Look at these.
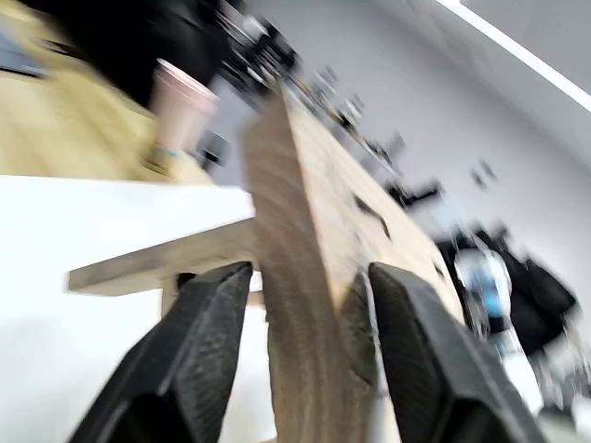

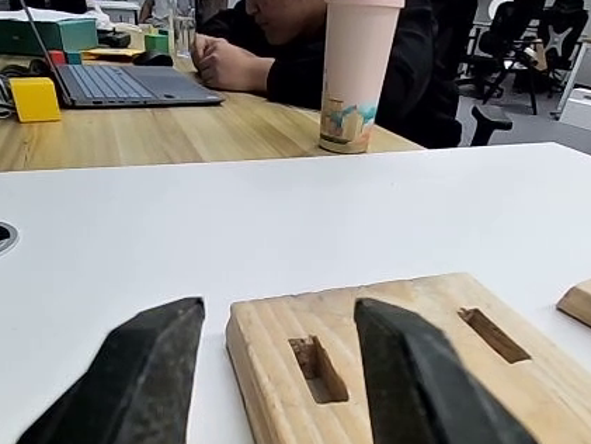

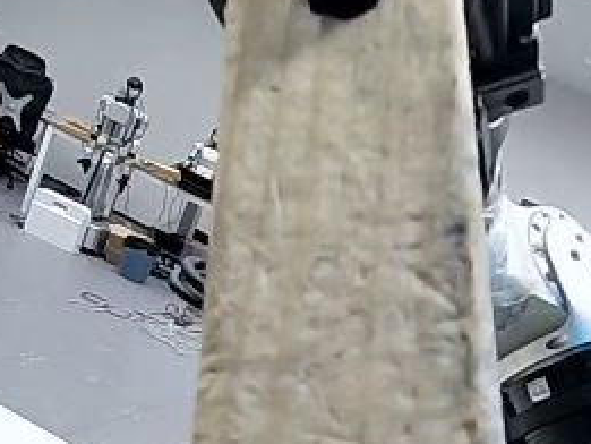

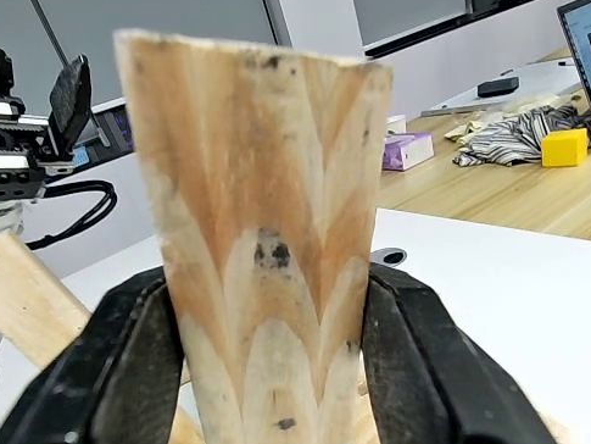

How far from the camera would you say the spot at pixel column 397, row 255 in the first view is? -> 5.6in
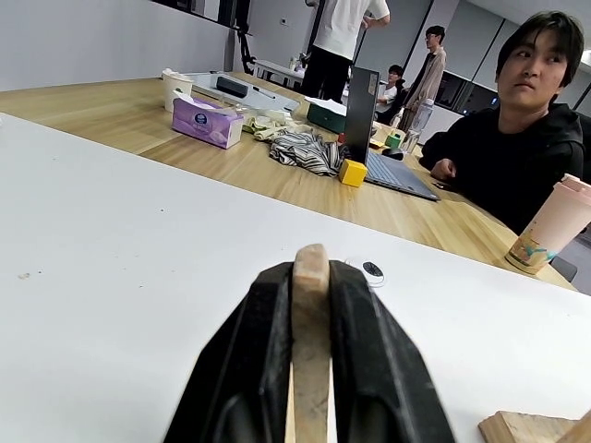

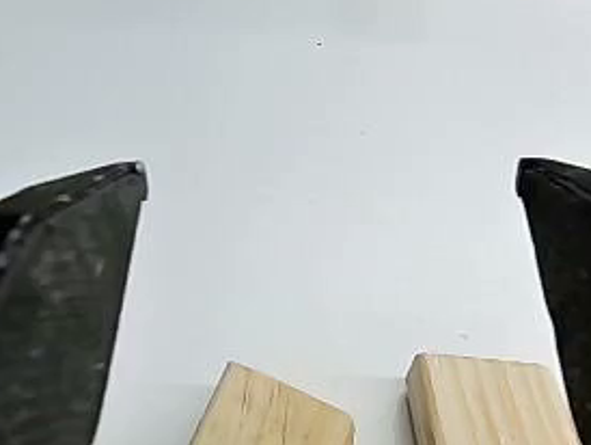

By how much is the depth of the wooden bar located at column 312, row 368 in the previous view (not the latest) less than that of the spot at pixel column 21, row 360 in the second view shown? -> 3.7in
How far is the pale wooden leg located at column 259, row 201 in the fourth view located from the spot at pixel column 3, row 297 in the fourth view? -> 6.1in
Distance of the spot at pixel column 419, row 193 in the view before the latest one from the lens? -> 29.0in
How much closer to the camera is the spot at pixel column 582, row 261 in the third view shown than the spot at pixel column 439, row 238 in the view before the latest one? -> 10.6in
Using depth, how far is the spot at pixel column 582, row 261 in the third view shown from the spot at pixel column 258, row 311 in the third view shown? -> 9.2in
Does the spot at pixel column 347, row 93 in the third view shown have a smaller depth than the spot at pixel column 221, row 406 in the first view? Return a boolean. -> False
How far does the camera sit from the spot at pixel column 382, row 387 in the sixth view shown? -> 8.0in
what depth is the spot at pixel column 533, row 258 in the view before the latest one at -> 20.9in
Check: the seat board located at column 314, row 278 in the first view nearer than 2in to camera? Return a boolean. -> False
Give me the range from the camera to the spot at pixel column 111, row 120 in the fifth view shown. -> 20.1in
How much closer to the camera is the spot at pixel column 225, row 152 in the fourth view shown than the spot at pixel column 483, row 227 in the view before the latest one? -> 25.2in
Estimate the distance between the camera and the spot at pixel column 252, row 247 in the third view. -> 3.8in
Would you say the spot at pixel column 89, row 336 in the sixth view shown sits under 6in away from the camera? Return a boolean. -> True
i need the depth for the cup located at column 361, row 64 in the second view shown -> 19.6in
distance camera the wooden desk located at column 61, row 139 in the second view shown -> 18.2in
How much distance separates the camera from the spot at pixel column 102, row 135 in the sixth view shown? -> 11.7in
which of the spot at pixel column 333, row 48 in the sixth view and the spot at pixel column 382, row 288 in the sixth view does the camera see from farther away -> The spot at pixel column 333, row 48 in the sixth view
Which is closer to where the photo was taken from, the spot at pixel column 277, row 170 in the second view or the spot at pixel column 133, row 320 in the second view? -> The spot at pixel column 133, row 320 in the second view
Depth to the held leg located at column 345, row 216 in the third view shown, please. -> 3.8in
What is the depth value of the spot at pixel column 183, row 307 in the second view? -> 3.4in
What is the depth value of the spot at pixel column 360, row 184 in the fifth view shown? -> 25.4in
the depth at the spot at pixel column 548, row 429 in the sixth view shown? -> 6.6in
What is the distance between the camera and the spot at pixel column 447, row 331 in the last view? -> 8.7in
